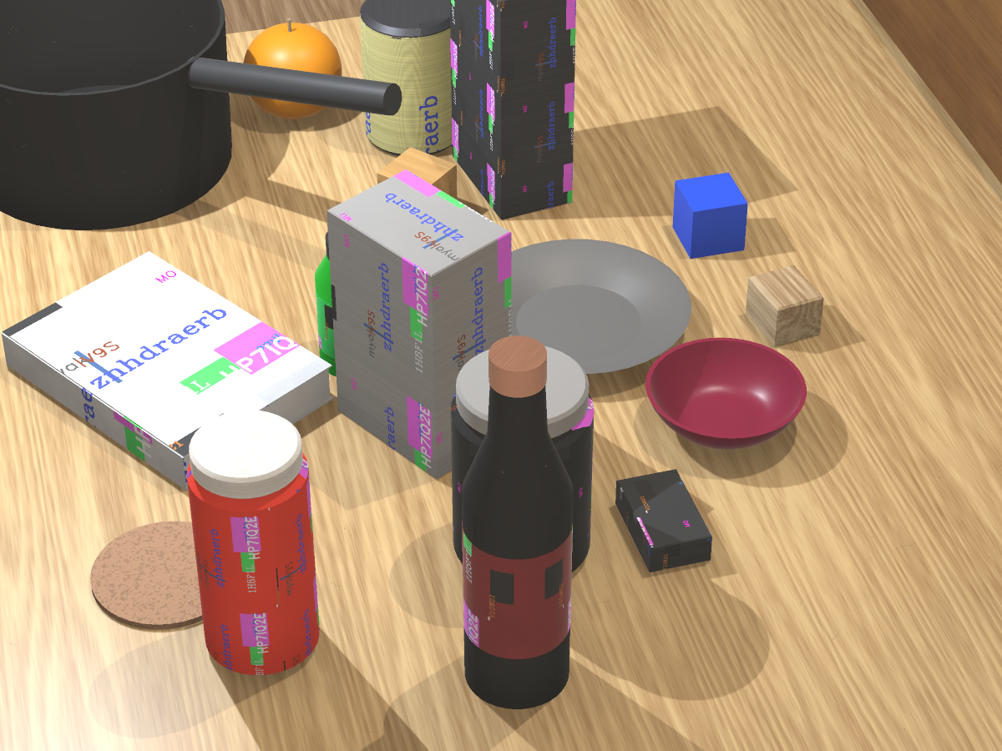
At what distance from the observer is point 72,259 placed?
1.680 meters

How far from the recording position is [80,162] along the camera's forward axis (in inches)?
65.76

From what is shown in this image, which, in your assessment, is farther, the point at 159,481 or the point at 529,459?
the point at 159,481

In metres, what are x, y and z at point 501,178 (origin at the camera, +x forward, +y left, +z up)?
(1.694, 0.000, 0.140)

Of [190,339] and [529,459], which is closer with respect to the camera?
[529,459]

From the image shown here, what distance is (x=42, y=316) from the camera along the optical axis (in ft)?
5.192

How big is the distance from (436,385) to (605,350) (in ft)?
0.596

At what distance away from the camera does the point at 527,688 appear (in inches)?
52.45

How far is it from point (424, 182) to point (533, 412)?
28.6 centimetres

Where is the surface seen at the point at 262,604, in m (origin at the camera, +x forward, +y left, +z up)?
(1.321, 0.132, -0.127)

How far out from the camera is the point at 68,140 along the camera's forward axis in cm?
165.8

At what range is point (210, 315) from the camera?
158.3 centimetres

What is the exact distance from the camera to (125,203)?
66.88 inches

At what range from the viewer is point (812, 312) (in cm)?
159.5

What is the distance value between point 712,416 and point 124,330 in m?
0.390

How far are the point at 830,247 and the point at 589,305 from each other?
18.8cm
